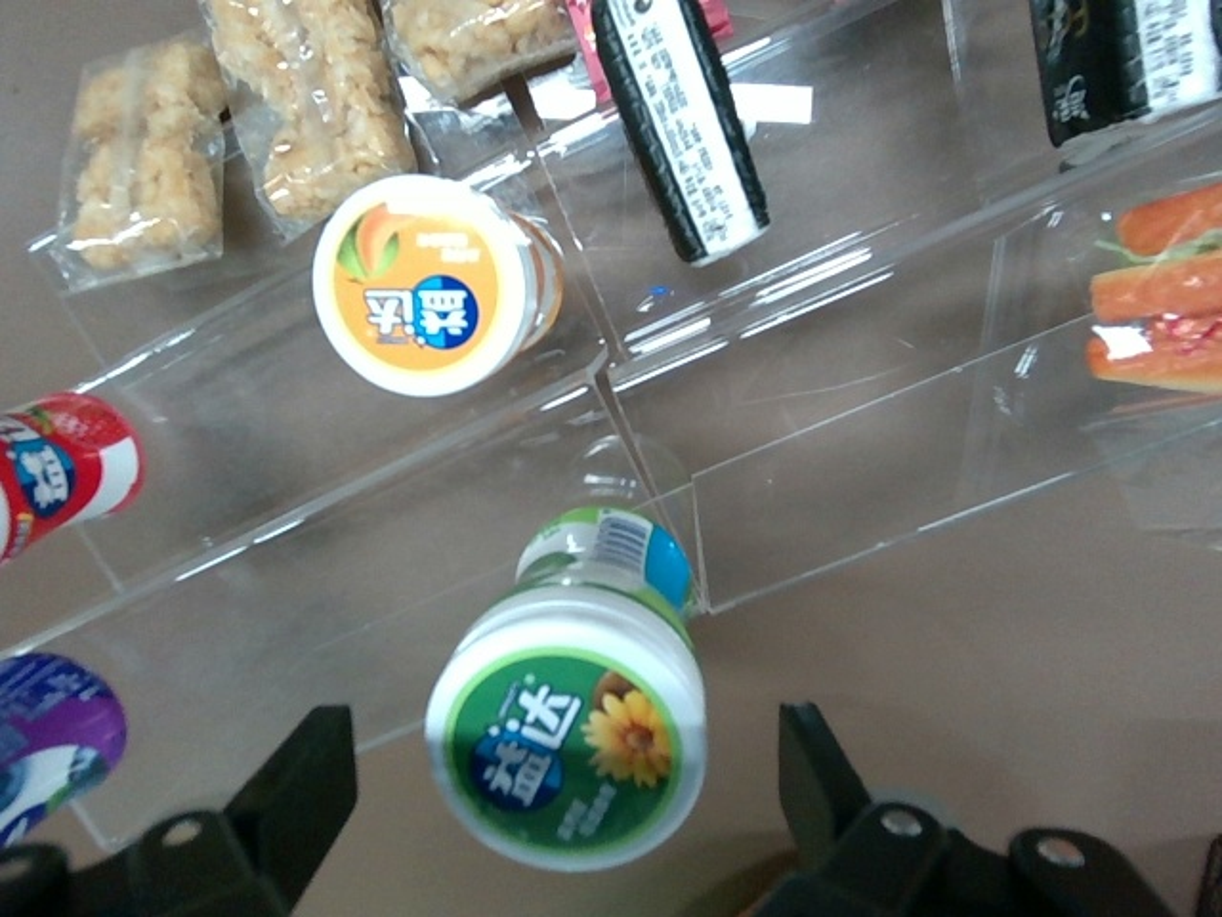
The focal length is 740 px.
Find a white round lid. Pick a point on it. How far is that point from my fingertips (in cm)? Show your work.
Where the fingertips would meet: pixel (573, 712), depth ≈ 15.5 cm
White round lid: pixel (568, 744), depth ≈ 13.9 cm
Ahead = object depth - fingertip depth = 13.9 - 15.5 = -1.6 cm
Right of the fingertips ≈ 0.0 cm
Down from the fingertips ≈ 0.0 cm
Total distance = √(ahead² + right² + down²) = √((-1.6)² + 0.0² + 0.0²) = 1.6 cm
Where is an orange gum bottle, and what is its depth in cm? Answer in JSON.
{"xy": [432, 285], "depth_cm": 18.2}
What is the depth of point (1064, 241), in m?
0.20
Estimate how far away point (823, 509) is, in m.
0.36
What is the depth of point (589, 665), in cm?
13.6
